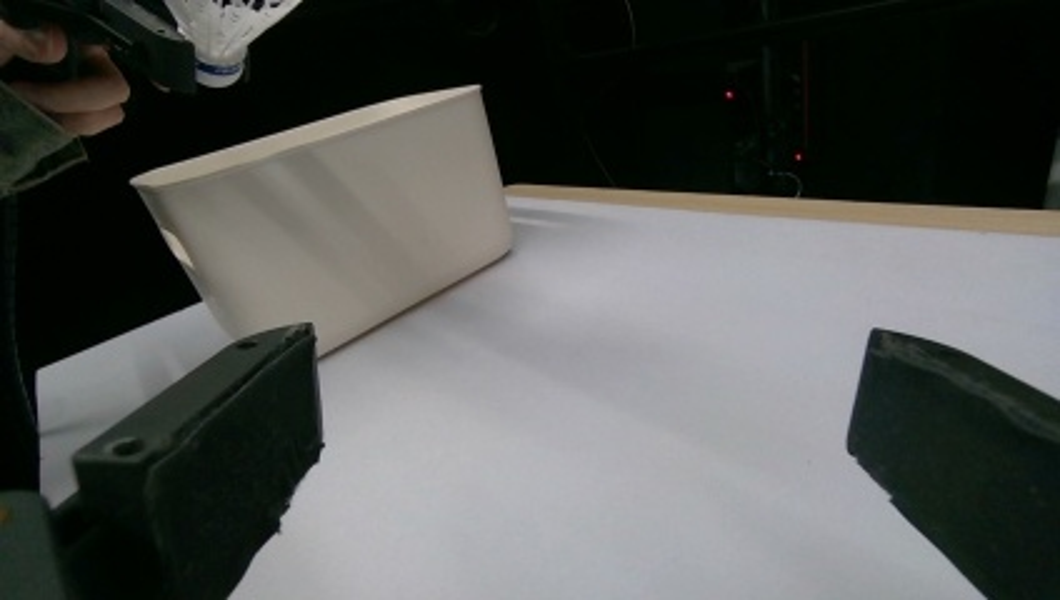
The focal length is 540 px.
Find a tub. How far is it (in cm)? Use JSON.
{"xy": [338, 231], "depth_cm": 38.9}
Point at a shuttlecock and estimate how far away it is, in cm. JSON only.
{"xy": [231, 31], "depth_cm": 22.5}
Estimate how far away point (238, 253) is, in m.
0.355
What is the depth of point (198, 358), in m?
0.474
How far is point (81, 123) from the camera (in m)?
0.298
